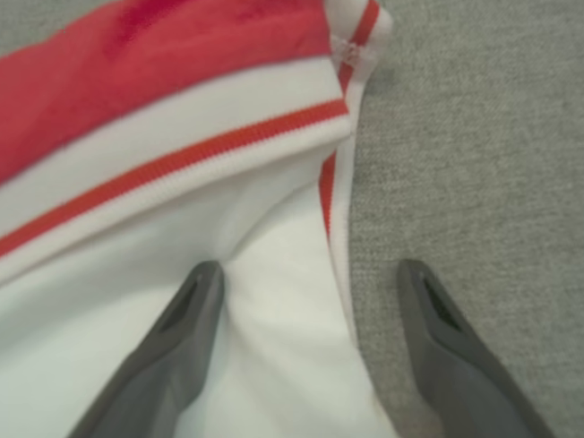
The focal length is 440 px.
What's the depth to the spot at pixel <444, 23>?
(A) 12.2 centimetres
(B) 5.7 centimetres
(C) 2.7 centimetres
A
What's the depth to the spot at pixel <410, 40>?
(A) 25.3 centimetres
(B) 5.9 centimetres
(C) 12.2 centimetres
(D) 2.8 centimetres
C
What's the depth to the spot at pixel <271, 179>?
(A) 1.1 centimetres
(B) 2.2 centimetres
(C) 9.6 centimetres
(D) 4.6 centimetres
C
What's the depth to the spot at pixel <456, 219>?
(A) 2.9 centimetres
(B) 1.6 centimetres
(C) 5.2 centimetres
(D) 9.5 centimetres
D
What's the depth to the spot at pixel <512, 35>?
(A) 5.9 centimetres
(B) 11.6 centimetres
B
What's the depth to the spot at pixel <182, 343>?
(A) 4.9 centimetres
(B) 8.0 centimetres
B
